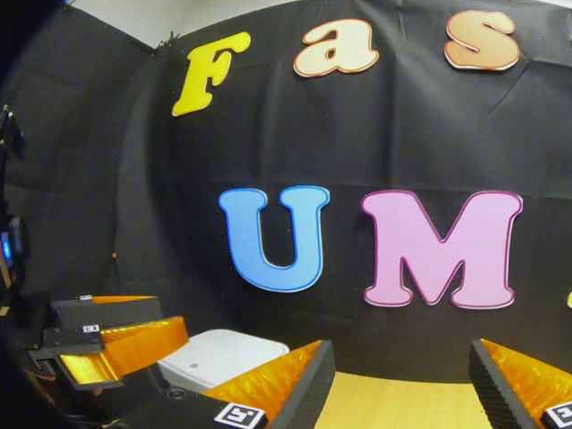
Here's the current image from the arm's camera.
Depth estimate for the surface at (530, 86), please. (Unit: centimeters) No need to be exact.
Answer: About 41 cm.
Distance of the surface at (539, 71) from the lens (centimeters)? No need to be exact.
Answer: About 40 cm.
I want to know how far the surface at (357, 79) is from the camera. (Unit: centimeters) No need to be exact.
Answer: It's 62 cm away.
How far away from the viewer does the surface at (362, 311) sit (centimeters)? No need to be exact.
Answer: Looks like 66 cm.
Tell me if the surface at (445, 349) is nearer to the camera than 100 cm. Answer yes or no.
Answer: yes
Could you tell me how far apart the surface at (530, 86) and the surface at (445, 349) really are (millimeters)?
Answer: About 781 mm.
